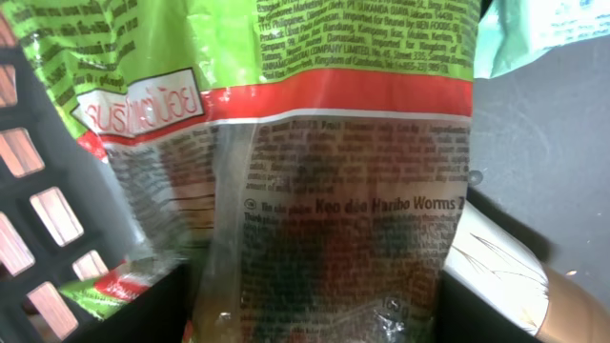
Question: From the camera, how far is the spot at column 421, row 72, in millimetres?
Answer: 73

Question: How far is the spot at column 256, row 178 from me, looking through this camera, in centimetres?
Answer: 7.3

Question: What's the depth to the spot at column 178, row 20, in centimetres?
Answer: 7.8

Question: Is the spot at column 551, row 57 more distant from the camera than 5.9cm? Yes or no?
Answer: Yes

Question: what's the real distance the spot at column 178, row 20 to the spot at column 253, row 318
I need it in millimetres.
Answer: 76

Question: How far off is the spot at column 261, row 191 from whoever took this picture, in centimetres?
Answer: 7.3

